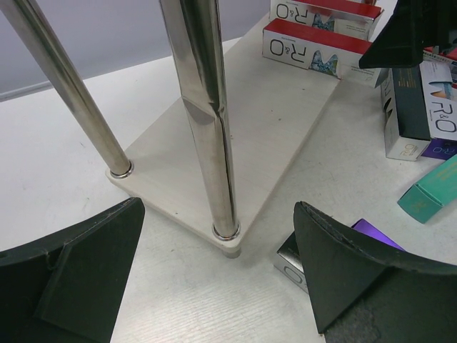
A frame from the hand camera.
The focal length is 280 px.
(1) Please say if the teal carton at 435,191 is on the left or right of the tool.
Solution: Right
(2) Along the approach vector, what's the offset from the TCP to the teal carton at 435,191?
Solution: 0.114m
